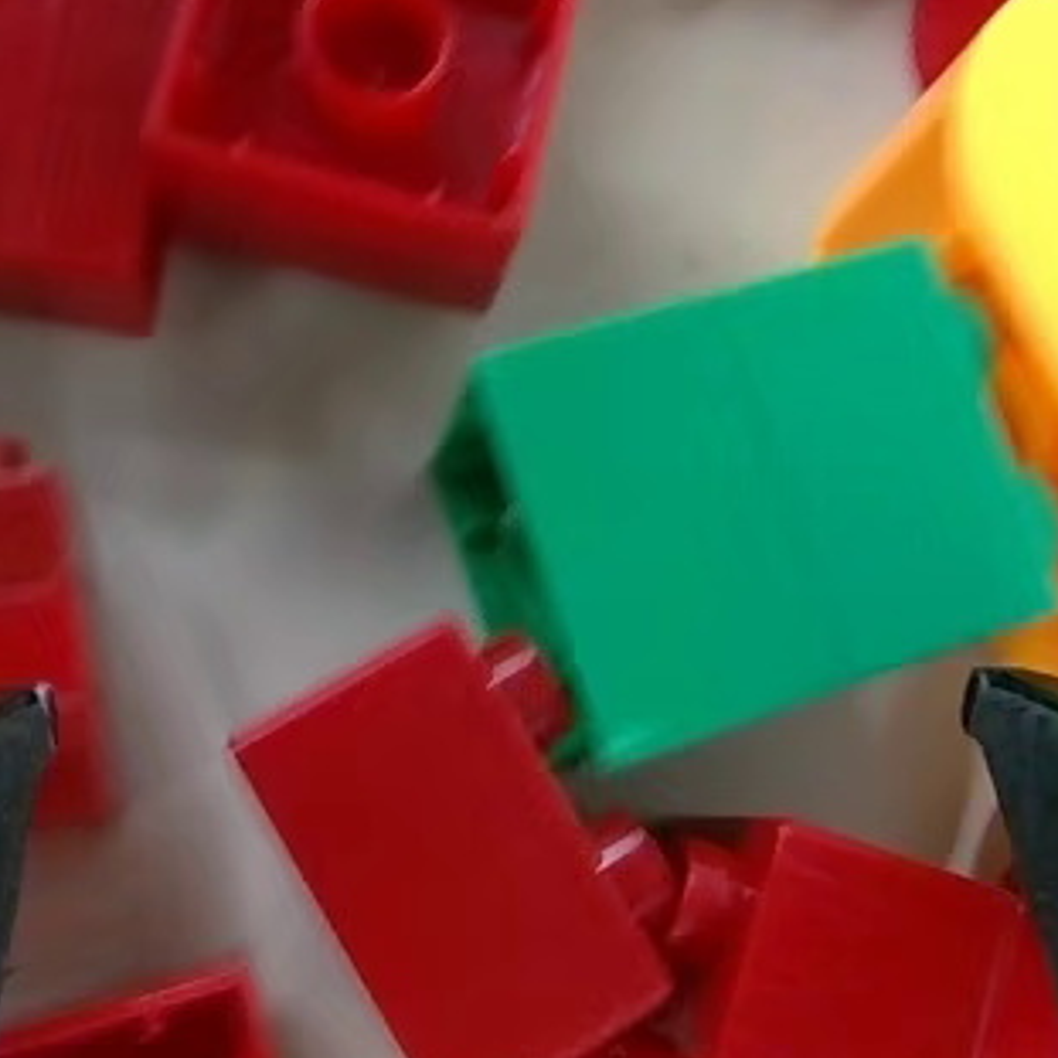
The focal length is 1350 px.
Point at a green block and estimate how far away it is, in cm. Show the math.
Pixel: (750, 498)
Edge pixels: (473, 591), (991, 403)
Span in the image = √((991 − 473)² + (591 − 403)²) = 551 px
Physical span ≈ 4.4 cm
Distance from the camera = focal length × physical span ÷ span in the image = 1350 × 4.4 ÷ 551 = 10.8 cm
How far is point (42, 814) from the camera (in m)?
0.11
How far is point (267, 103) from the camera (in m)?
0.11
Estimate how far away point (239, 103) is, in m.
0.11
